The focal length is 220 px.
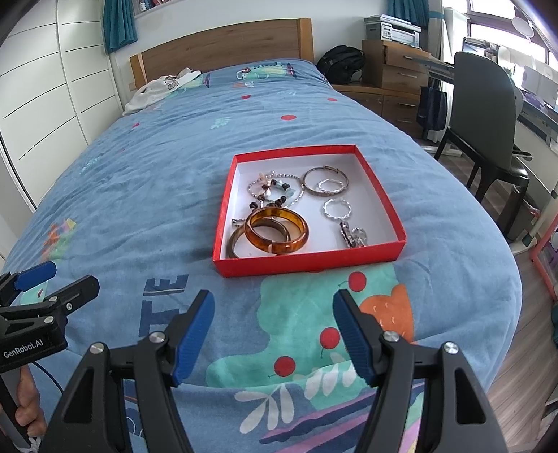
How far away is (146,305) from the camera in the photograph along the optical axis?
0.698 feet

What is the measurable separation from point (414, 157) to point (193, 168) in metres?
0.443

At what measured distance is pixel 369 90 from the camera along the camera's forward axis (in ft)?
4.450

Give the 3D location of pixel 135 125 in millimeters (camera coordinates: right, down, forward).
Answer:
(-667, -483, 803)

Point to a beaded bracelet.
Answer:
(273, 191)

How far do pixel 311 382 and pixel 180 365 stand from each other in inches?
4.62

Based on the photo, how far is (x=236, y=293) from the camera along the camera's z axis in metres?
0.220

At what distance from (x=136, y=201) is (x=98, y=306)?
0.691ft

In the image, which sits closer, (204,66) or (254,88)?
(254,88)

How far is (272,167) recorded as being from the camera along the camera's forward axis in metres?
0.365

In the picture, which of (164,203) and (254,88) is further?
(254,88)

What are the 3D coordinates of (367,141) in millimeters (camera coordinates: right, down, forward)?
(188, -182, 423)

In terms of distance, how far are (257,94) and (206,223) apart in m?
0.767

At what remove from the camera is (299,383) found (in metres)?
0.138

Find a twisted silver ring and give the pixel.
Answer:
(336, 209)

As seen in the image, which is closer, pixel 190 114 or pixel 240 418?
pixel 240 418

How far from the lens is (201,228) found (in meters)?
0.284

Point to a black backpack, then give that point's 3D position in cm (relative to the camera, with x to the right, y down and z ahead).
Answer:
[340,65], at (46.3, -120.0, 129.0)

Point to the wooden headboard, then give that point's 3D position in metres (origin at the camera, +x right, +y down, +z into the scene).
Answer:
(223, 49), at (-0.434, -1.429, 1.320)

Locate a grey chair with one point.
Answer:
[483, 110]

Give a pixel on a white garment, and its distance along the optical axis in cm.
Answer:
(161, 89), 115.6 cm

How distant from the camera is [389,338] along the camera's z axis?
0.226 ft

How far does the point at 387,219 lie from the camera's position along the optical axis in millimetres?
248
